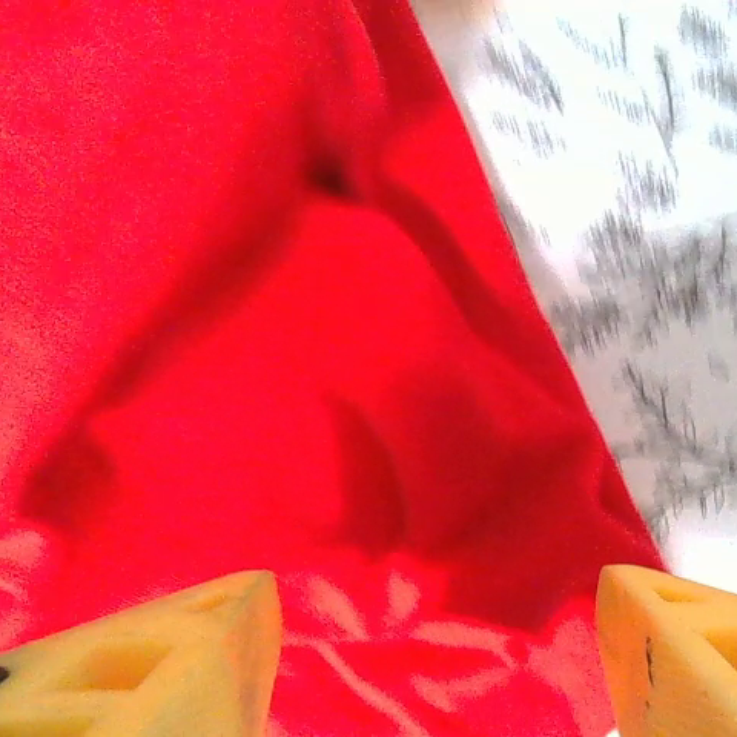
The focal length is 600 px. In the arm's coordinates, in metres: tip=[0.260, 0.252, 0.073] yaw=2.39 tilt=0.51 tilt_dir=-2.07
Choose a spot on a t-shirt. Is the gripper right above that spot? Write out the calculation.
T-shirt: at (243, 384)
Spot straight below the gripper: (469, 519)
Offset right in the image ≈ -0.060 m
Offset up in the image ≈ 0.035 m
Image right, in the arm's axes = (cos(yaw), sin(yaw)) = (cos(2.39), sin(2.39)) = (-0.731, 0.683)
Image up, in the arm's axes = (-sin(yaw), cos(yaw)) = (-0.683, -0.731)
Move = offset right × image right + offset up × image up = -0.060 × (-0.731, 0.683) + 0.035 × (-0.683, -0.731) = (0.020, -0.067) m
Target = tip + move = (0.260, 0.252) + (0.020, -0.067) = (0.280, 0.185) m
Distance to move = √(0.020² + (-0.067)²) = 0.070 m
Lined up (within 0.02 m)? 0.070 ≥ 0.02, so no
